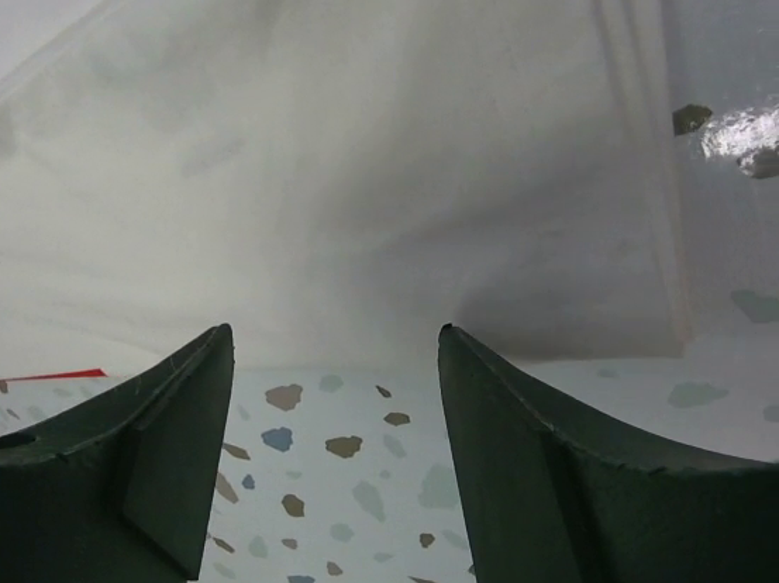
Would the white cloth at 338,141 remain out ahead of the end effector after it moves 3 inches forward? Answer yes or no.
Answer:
no
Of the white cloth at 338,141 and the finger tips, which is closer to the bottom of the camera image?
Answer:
the finger tips
